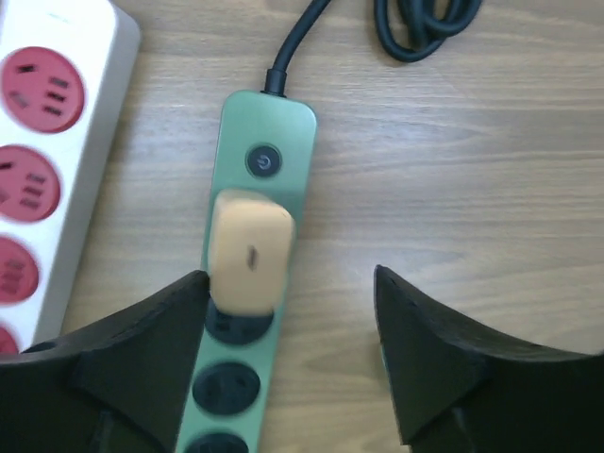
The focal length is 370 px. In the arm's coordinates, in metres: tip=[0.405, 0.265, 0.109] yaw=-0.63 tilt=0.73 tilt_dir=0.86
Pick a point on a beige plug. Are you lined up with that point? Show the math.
Beige plug: at (247, 253)
Where the gripper would land if it went straight down: (290, 277)
Gap right in the image ≈ -0.015 m
Gap up in the image ≈ 0.012 m
Image right, in the arm's axes = (cos(yaw), sin(yaw)) = (cos(-0.63), sin(-0.63)) = (0.808, -0.589)
Image up, in the arm's axes = (-sin(yaw), cos(yaw)) = (0.589, 0.808)
Move = gap right × image right + gap up × image up = -0.015 × (0.808, -0.589) + 0.012 × (0.589, 0.808) = (-0.005, 0.019) m
New position = tip + move = (0.405, 0.265) + (-0.005, 0.019) = (0.400, 0.284) m
Distance to move = √((-0.005)² + 0.019²) = 0.01965 m
Lined up (within 0.02 m)? 0.01965 < 0.02, so yes
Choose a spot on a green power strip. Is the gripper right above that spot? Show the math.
Green power strip: at (265, 132)
Where the gripper would land if it went straight down: (290, 277)
Gap right in the image ≈ -0.009 m
Gap up in the image ≈ 0.060 m
Image right, in the arm's axes = (cos(yaw), sin(yaw)) = (cos(-0.63), sin(-0.63)) = (0.808, -0.589)
Image up, in the arm's axes = (-sin(yaw), cos(yaw)) = (0.589, 0.808)
Move = gap right × image right + gap up × image up = -0.009 × (0.808, -0.589) + 0.060 × (0.589, 0.808) = (0.028, 0.054) m
New position = tip + move = (0.405, 0.265) + (0.028, 0.054) = (0.433, 0.319) m
Distance to move = √(0.028² + 0.054²) = 0.061 m
Lined up (within 0.02 m)? 0.061 ≥ 0.02, so no
